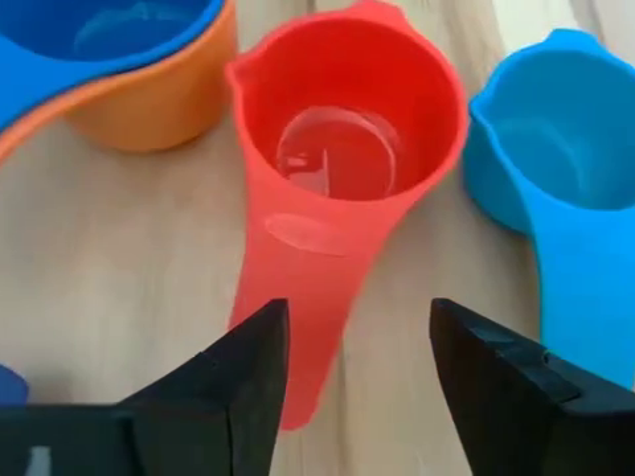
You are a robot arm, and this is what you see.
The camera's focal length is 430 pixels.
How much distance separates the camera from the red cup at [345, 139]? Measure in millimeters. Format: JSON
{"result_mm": 179}
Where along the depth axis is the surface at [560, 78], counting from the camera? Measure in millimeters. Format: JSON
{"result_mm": 162}
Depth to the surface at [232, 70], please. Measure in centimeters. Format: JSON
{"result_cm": 13.9}
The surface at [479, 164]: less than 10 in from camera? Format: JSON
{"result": true}
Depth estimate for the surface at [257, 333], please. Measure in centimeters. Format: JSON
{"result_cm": 8.3}
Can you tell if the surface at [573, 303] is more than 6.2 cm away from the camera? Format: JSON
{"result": true}
